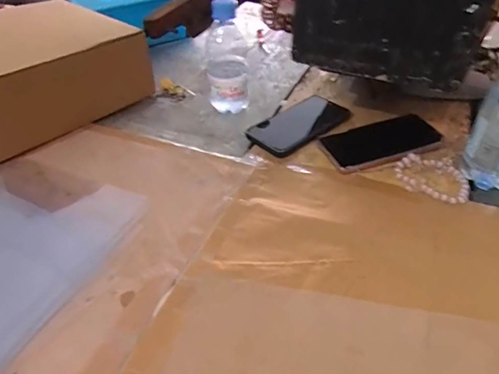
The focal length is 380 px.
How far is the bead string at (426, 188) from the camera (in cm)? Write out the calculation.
Endpoints: (397, 178), (467, 179)
Real span: about 8.6 cm
Apparent span = sqrt((467 - 397)^2 + (179 - 178)^2) = 70 px
Depth = focal length * real span / apparent span = 380 * 8.6 / 70 = 46.7 cm
